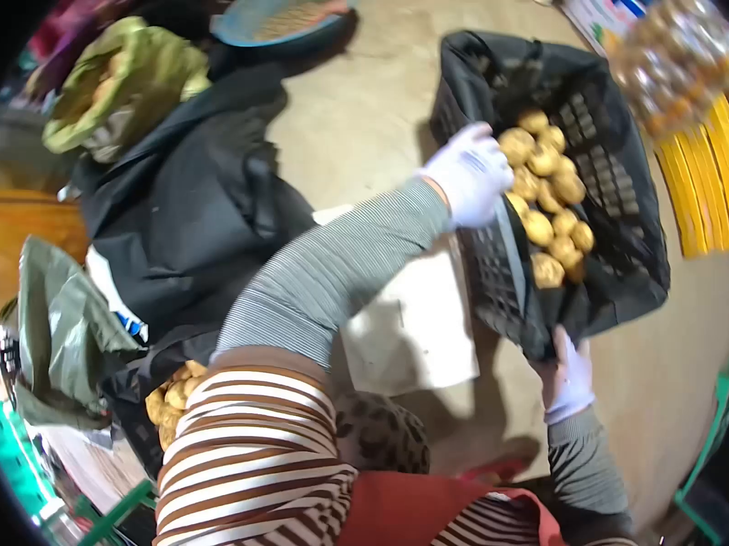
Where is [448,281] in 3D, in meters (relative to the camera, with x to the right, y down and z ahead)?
(0.184, 0.017, 0.594)

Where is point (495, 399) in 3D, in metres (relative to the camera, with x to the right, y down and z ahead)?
(0.329, 0.325, 0.604)

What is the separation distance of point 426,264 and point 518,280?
0.943ft

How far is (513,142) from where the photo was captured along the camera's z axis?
493mm

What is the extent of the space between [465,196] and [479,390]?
0.523m

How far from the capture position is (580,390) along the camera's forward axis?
9.20 inches

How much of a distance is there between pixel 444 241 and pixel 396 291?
0.504ft

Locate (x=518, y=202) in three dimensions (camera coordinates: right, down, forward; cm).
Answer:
(31.8, -14.9, 50.9)

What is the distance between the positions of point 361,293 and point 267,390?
0.410ft

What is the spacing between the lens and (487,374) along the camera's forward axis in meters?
0.598

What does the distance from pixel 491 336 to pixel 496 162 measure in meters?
0.439

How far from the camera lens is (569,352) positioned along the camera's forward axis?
0.853 feet

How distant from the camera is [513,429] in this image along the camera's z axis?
60.9 cm

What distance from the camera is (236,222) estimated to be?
1.372ft

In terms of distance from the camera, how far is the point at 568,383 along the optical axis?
0.238 metres

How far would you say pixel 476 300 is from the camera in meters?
0.572

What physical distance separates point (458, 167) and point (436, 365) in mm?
480

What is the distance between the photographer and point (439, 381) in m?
0.617
